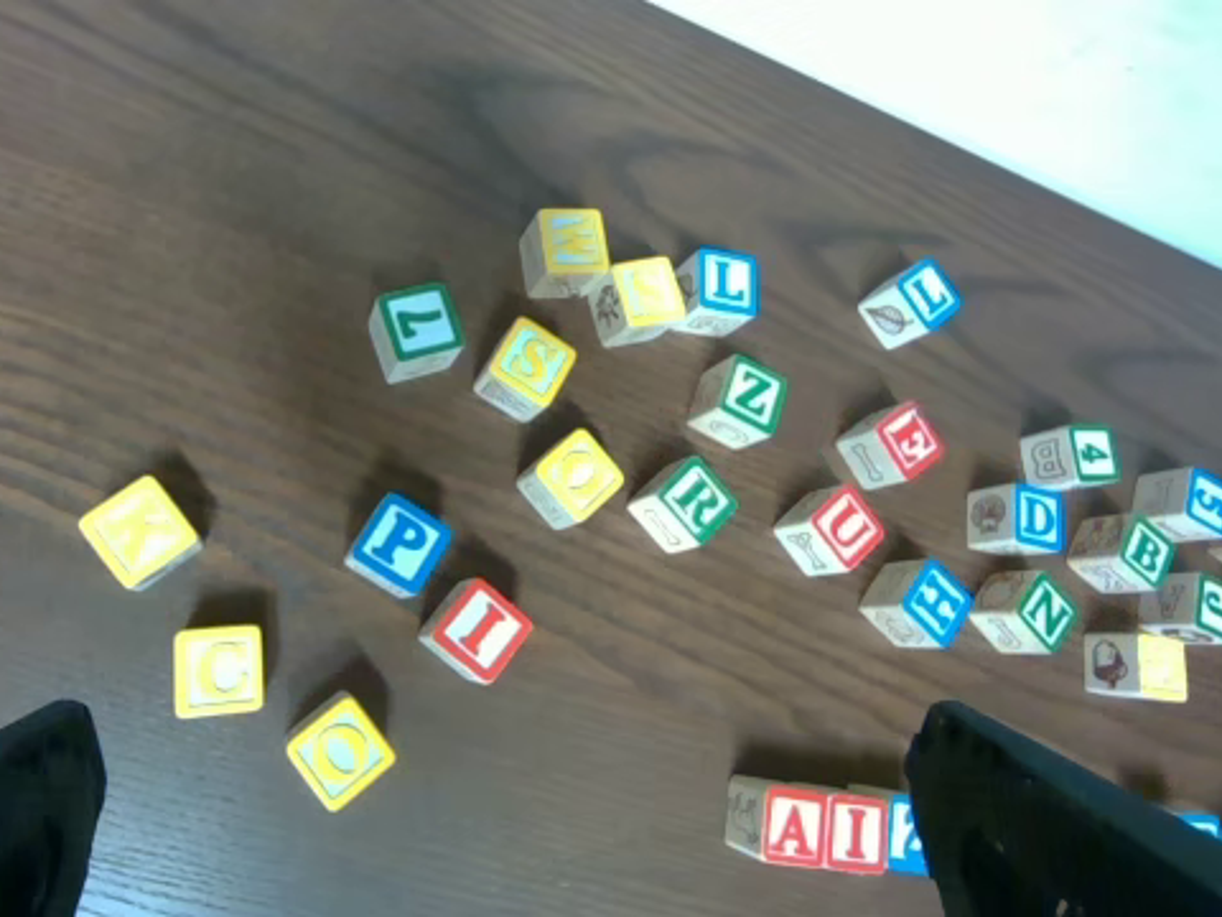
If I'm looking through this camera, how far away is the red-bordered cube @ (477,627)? Somewhere near 32 centimeters.
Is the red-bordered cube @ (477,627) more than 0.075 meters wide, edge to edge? no
